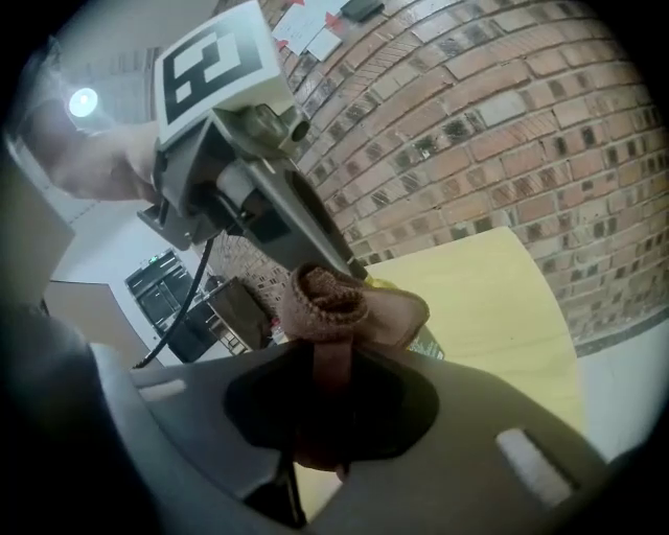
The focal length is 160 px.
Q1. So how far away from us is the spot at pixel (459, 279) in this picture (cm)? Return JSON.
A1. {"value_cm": 26.2}

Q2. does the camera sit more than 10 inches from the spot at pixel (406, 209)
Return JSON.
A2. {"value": true}

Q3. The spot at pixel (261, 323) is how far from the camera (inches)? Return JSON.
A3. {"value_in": 68.0}

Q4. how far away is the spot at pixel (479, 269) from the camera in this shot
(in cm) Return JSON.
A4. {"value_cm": 24.5}

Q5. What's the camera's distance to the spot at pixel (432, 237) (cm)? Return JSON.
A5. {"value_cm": 41.7}

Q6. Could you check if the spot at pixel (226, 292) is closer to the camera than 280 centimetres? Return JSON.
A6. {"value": true}

